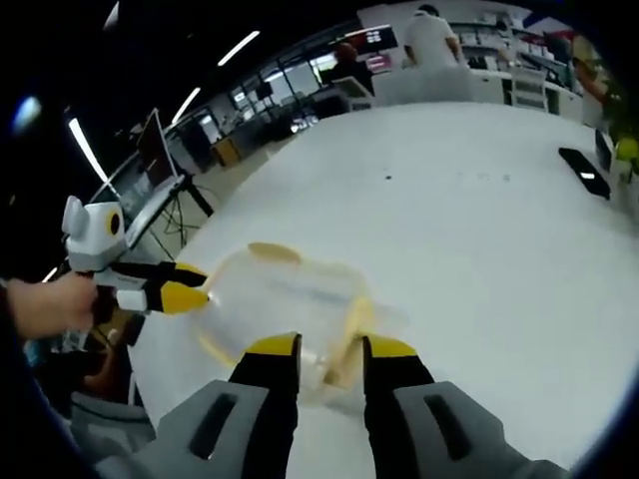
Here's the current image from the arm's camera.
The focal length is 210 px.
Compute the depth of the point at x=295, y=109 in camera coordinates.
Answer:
3974 millimetres
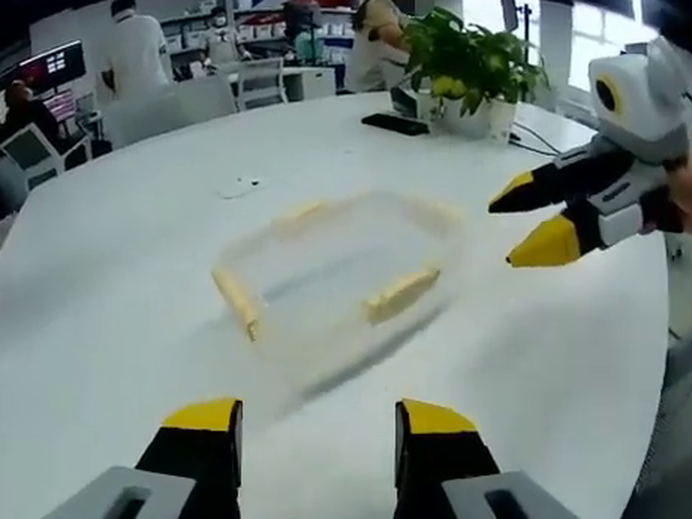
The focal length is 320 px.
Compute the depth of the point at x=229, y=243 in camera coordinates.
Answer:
341 millimetres
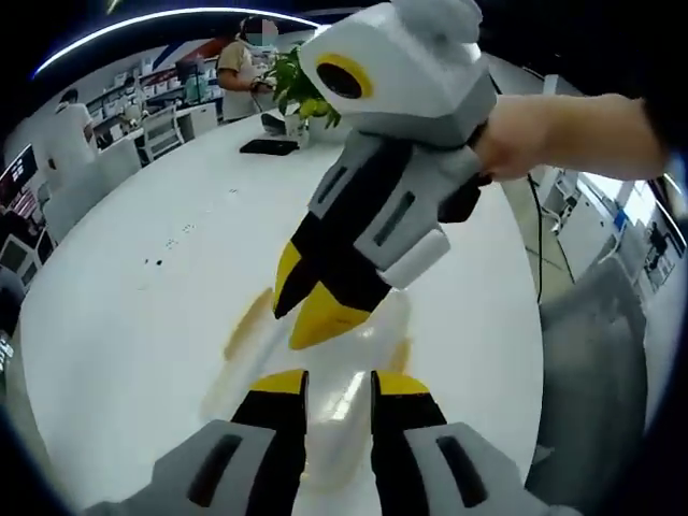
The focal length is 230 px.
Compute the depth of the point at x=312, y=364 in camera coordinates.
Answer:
206 millimetres
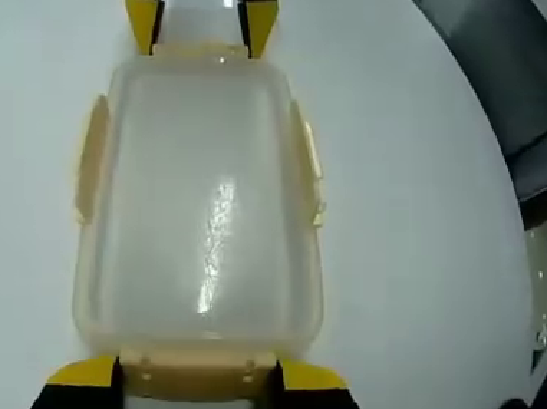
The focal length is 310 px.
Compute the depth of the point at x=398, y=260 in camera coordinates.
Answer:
159 millimetres
